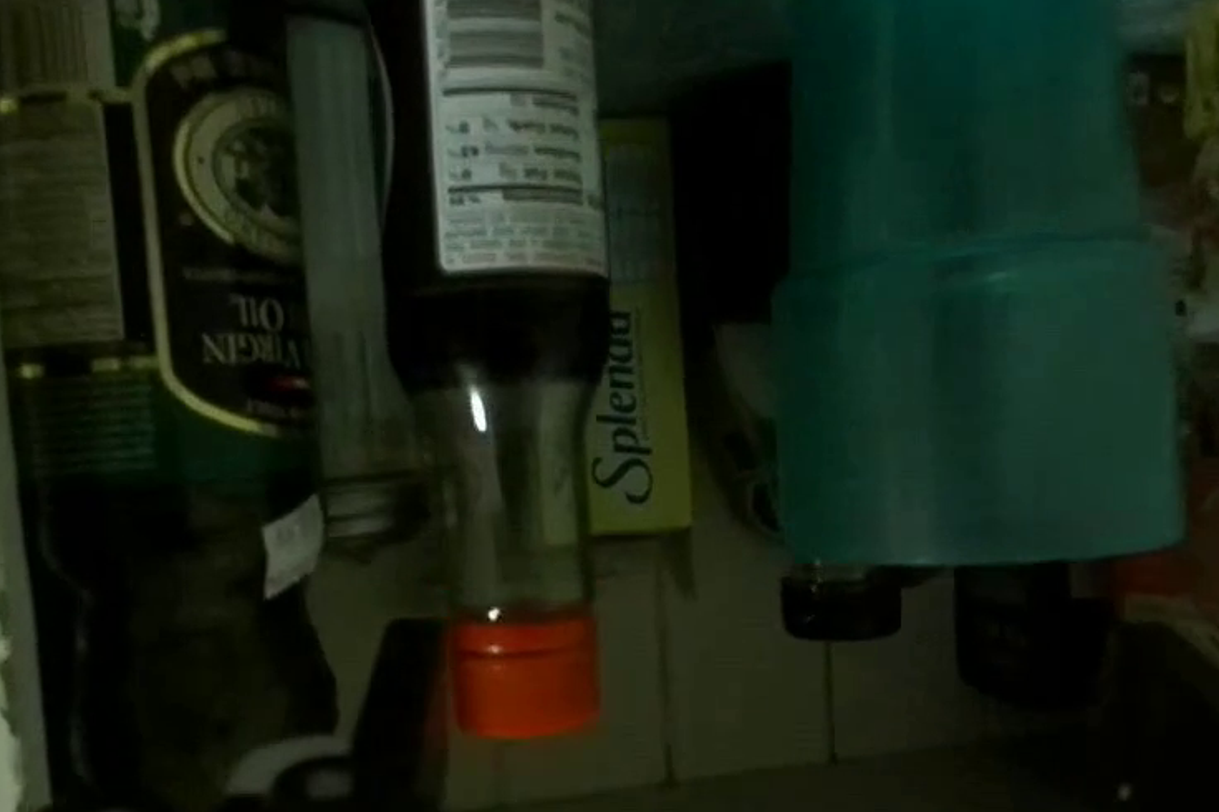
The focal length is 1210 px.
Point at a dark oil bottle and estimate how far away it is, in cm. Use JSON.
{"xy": [128, 20], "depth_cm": 23.0}
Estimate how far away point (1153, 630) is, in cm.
14.5
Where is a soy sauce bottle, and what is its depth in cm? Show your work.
Pixel: (497, 264)
Opposite edges: (390, 336), (608, 321)
Apparent span = √((608 − 390)² + (336 − 321)²) = 219 px
Physical span ≈ 4.4 cm
Depth = focal length × physical span / apparent span = 1210 × 4.4 / 219 = 24.3 cm
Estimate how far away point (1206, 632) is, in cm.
44.9
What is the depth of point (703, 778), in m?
0.599
